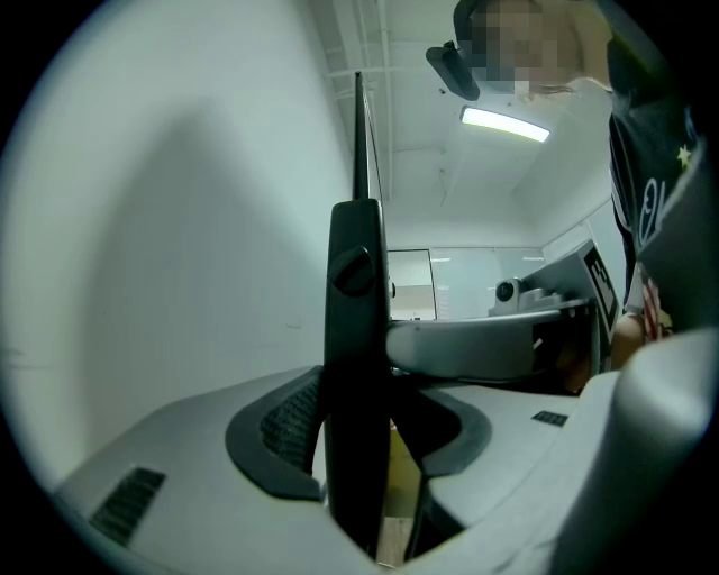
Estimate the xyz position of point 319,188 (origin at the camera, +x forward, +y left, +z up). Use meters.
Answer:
(0.819, 0.218, 0.524)

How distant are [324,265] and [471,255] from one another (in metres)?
2.224

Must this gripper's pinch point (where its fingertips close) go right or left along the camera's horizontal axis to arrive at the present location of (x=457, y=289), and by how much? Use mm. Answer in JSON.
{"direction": "right", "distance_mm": 1304}

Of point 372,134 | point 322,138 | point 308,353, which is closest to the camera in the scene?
point 308,353

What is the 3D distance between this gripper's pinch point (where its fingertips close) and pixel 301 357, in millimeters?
530

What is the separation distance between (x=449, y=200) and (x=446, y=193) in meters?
0.252

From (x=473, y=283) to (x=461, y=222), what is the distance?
0.944 meters

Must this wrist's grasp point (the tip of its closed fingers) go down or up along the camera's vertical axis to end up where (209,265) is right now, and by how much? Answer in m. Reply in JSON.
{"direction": "up", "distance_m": 0.091}

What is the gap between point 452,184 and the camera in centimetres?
203.5

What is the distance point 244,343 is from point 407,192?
9.364ft

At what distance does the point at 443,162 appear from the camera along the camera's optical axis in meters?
1.869

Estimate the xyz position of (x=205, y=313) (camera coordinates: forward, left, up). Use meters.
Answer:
(0.233, 0.271, -0.049)

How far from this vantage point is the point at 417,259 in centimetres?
234.6

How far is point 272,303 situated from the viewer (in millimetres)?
429

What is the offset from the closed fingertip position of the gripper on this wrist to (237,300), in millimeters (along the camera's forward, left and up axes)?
(203, 268, 23)

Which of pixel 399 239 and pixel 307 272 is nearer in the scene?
pixel 307 272

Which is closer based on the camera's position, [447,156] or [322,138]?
[322,138]

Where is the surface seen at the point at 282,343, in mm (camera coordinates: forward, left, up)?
(456, 228, -167)

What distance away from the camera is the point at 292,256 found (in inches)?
21.74

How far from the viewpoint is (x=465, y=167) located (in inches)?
74.56

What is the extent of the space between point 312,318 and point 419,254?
81.12 inches

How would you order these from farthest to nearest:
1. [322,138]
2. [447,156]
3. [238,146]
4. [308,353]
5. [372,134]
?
[447,156], [372,134], [322,138], [308,353], [238,146]

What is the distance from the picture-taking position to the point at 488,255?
6.947ft

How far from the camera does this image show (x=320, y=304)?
77.1 cm

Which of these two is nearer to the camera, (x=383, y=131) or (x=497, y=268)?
(x=383, y=131)

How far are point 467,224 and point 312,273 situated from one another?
2.554m

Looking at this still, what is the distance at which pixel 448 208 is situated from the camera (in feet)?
7.687
